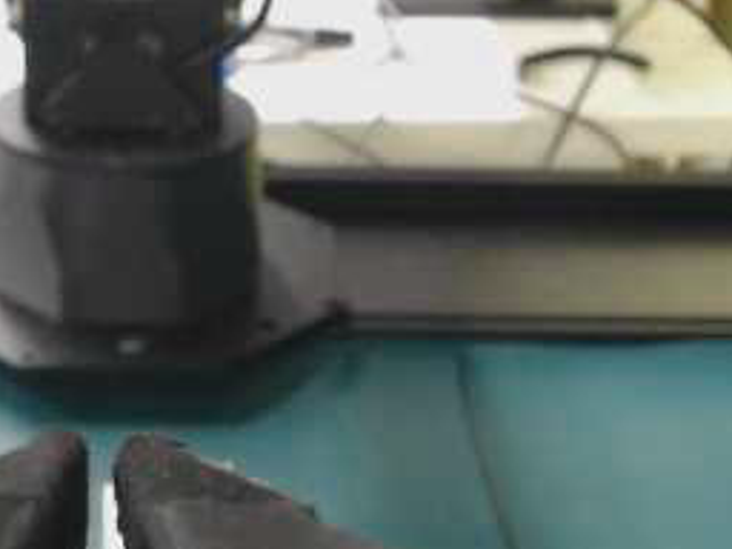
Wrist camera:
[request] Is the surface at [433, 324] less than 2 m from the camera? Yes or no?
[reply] Yes.
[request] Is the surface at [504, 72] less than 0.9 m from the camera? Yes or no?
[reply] No.
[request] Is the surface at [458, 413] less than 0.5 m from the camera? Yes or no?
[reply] No.
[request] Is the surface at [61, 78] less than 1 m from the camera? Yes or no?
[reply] Yes.
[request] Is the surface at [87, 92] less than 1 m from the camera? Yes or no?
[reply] Yes.
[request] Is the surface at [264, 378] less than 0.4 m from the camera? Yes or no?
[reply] No.
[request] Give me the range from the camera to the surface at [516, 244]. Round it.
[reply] Approx. 0.95 m.
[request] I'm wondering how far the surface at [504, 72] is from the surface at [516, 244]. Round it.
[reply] Approx. 0.29 m.
